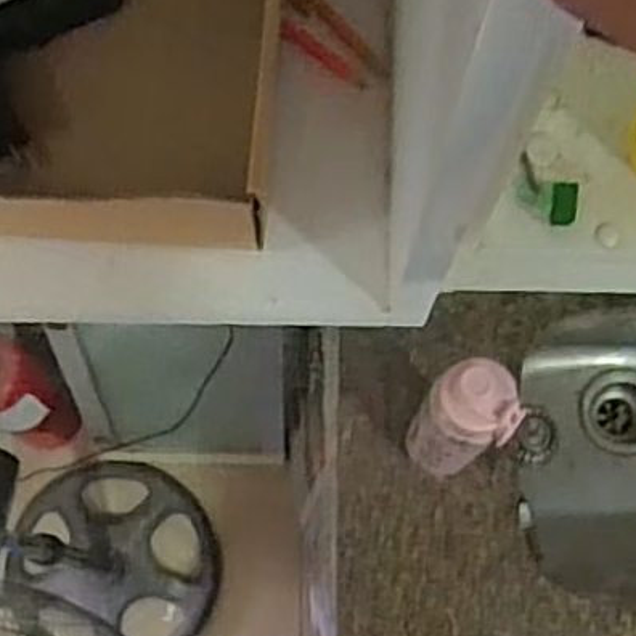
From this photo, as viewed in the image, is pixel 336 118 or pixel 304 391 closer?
pixel 336 118

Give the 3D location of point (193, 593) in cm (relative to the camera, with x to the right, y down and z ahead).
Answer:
(-25.2, 55.8, 197.7)

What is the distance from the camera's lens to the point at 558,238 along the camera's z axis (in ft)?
1.625

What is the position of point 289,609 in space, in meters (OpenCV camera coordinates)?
(-0.056, 0.586, 1.961)

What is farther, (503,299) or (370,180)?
(503,299)

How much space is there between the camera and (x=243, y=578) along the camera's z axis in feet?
6.485

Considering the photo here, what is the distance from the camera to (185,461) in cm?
197.6

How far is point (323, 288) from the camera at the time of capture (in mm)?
539

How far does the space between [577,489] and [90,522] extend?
3.311 ft

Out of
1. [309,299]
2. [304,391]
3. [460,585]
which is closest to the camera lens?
[309,299]

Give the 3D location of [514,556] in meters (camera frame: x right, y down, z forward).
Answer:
(0.220, 0.266, 1.102)

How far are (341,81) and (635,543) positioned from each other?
1040 millimetres

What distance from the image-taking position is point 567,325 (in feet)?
4.607

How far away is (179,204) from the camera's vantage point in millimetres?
551

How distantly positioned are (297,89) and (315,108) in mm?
15

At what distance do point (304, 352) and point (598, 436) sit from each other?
517 millimetres

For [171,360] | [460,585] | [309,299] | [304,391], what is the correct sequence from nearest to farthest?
[309,299], [460,585], [304,391], [171,360]

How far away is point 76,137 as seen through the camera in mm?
560

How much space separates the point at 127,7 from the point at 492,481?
2.308 feet

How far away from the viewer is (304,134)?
564 millimetres

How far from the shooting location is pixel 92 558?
6.427 feet

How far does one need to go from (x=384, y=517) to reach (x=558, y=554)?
1.419 feet

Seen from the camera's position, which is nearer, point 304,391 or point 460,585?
point 460,585
